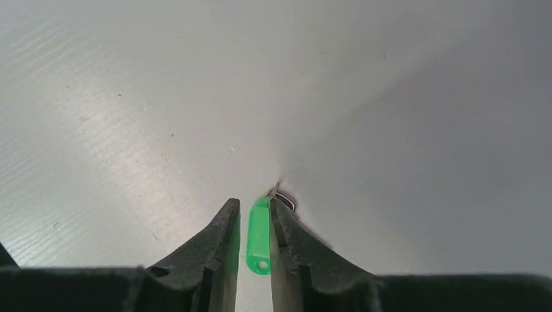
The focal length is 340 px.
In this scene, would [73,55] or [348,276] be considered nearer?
[348,276]

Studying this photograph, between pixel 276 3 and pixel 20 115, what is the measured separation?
16.4 centimetres

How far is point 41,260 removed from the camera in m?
0.21

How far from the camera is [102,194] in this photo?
20.1 cm

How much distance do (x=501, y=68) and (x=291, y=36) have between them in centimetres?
11.5

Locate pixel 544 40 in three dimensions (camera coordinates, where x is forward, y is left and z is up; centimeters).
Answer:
(18.7, -14.1, 6.1)

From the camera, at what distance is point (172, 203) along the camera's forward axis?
20.1 centimetres

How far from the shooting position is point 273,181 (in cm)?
19.9

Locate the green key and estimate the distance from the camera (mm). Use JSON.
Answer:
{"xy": [258, 241], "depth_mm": 202}

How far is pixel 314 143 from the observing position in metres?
0.20

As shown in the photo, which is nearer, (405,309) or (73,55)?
(405,309)

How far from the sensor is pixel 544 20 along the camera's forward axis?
0.19 meters

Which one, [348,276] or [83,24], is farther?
[83,24]

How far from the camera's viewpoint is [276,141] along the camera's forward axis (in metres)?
0.20

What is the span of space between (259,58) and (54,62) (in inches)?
4.68

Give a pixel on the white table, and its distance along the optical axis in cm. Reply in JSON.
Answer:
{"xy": [117, 95], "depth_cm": 19.2}

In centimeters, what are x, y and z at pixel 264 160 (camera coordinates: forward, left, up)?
(19.7, 0.7, -0.3)

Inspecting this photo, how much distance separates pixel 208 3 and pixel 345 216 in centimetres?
14.3

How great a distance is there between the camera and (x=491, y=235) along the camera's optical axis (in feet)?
0.67
